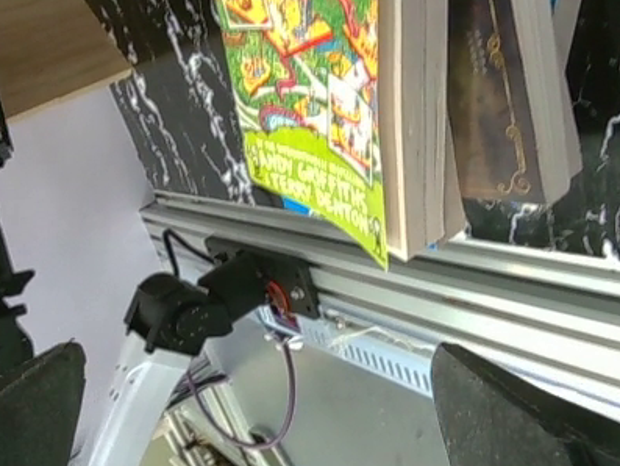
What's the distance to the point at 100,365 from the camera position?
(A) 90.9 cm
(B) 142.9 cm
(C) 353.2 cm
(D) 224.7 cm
(A)
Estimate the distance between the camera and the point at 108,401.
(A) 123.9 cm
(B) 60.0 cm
(B)
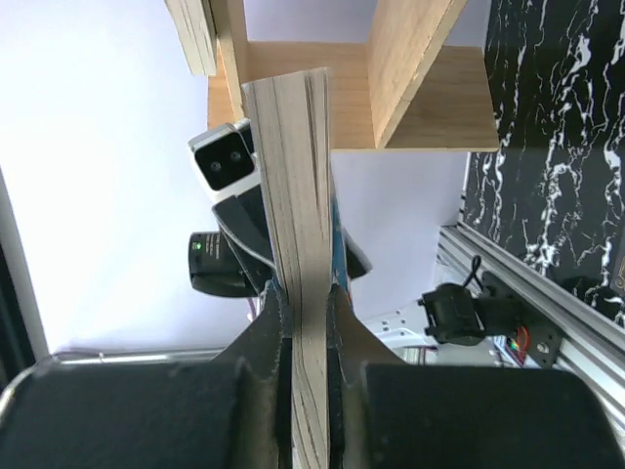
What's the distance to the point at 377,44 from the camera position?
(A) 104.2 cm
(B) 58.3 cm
(B)
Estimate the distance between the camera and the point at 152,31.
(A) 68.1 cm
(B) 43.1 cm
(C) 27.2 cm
(A)
